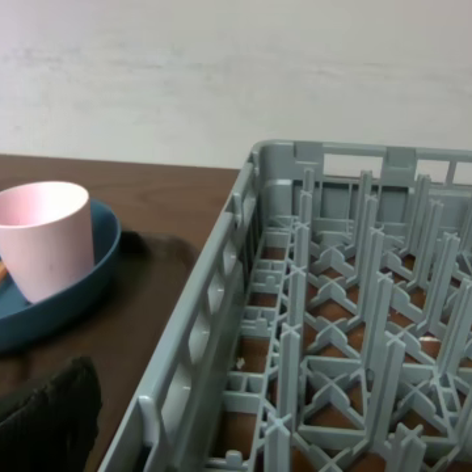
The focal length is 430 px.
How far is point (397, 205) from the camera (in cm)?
43.0
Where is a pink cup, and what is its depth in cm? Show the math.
Position in the image: (57, 234)
Opposite edges: (0, 256), (89, 211)
Size in pixels = sqrt((89 - 0)^2 + (256 - 211)^2) = 100 px
Real size: about 6.9 cm
Depth = focal length * real size / size in pixels = 430 * 6.9 / 100 = 29.7 cm
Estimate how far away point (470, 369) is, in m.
0.294
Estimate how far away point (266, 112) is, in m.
0.560
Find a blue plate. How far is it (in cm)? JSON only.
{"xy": [9, 321], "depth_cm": 27.8}
